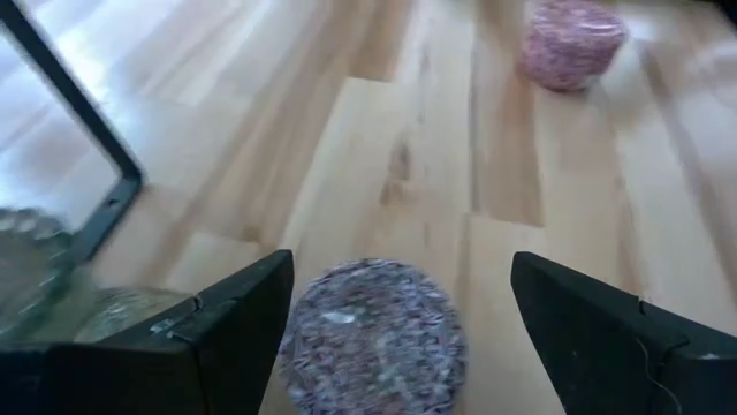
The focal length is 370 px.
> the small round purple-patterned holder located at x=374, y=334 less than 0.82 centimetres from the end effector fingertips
No.
